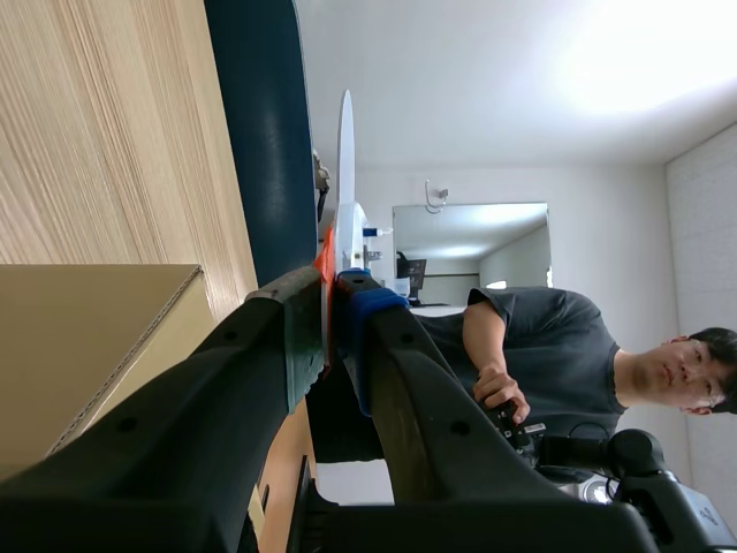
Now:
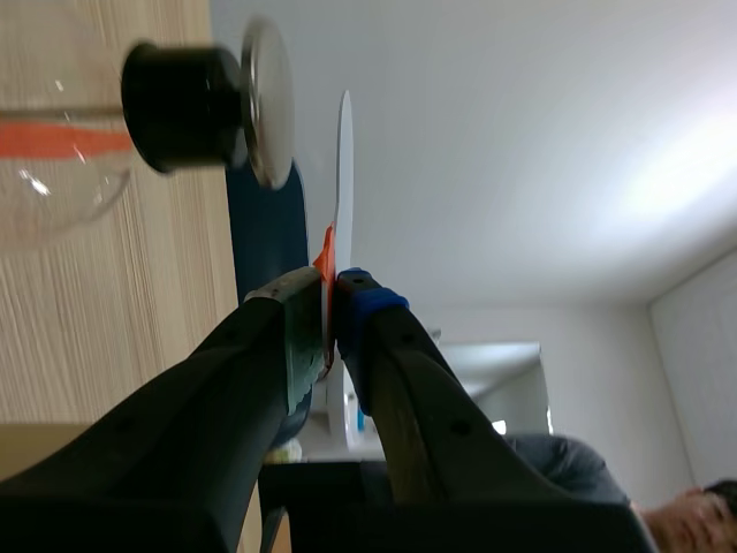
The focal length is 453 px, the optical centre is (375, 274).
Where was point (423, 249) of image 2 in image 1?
[430, 102]
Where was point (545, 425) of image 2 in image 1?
[545, 282]
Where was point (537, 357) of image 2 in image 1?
[543, 218]
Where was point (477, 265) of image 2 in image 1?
[488, 120]
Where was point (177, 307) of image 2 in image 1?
[160, 151]
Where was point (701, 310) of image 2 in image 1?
[720, 168]
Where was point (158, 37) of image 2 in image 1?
out of view
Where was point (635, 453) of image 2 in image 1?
[628, 308]
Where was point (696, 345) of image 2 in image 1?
[707, 205]
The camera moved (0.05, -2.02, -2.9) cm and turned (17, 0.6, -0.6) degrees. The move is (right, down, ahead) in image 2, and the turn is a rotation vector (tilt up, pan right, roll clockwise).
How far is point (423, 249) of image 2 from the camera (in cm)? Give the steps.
In image 1: (430, 102)
Lens distortion: small
With the camera's turn undone = (430, 102) rotated by (-17, -0.6, 0.6) degrees = (423, 245)
Parallax in y = 245 - 249 = -4 px, too small to triangulate
Estimated depth ≈ 200.4 cm
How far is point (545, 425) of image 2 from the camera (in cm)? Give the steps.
In image 1: (545, 282)
Lens distortion: small
With the camera's turn undone = (545, 282) rotated by (-17, -0.6, 0.6) degrees = (547, 423)
Parallax in x = 547 - 545 = 2 px, too small to triangulate
Estimated depth ≈ 250.0 cm
